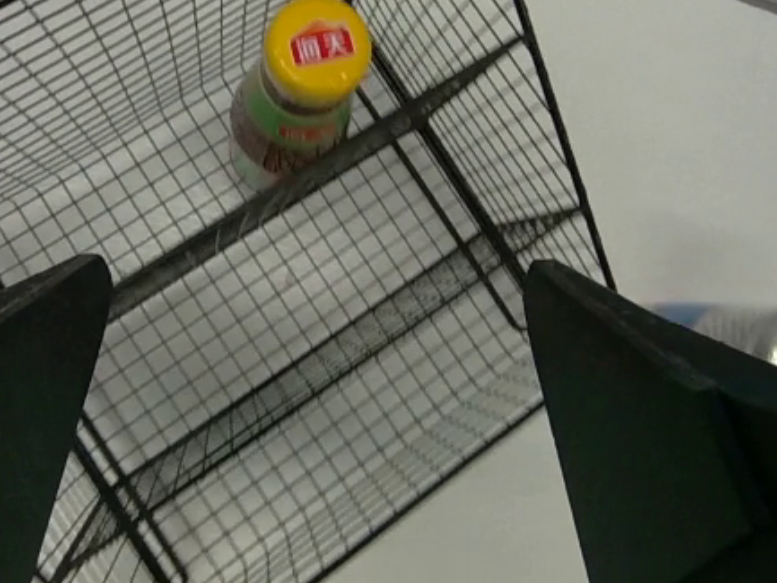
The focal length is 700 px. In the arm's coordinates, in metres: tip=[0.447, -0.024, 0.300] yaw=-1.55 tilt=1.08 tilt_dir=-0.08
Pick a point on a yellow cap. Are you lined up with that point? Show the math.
Yellow cap: at (318, 51)
Spot straight below the gripper: (241, 305)
Gap right in the image ≈ 0.008 m
Gap up in the image ≈ 0.071 m
Image right, in the arm's axes = (cos(yaw), sin(yaw)) = (cos(-1.55), sin(-1.55)) = (0.021, -1.000)
Image up, in the arm's axes = (-sin(yaw), cos(yaw)) = (1.000, 0.021)
Move = gap right * image right + gap up * image up = 0.008 * (0.021, -1.000) + 0.071 * (1.000, 0.021) = (0.071, -0.007) m
Target = tip + move = (0.447, -0.024) + (0.071, -0.007) = (0.518, -0.031) m
Length of the move = sqrt(0.071^2 + (-0.007)^2) = 0.071 m
Lined up (within 0.02 m)? 0.071 >= 0.02, so no
